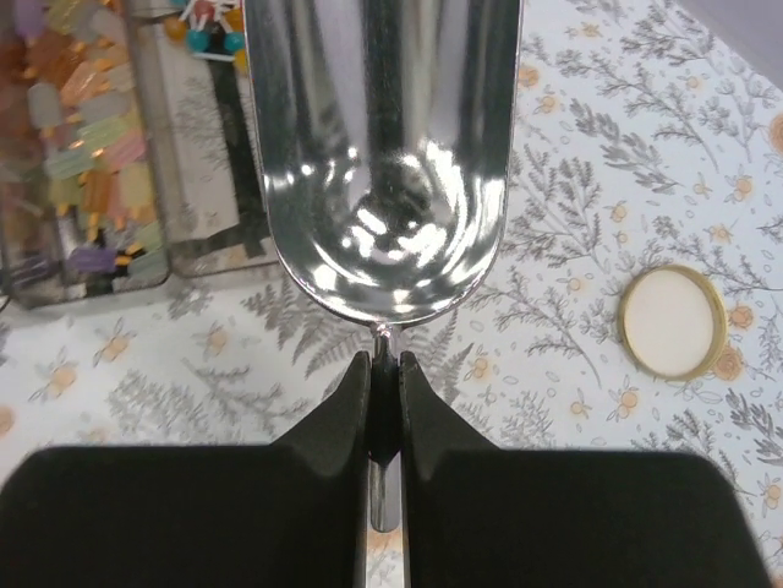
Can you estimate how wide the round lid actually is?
Around 8.6 cm
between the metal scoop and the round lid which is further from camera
The round lid
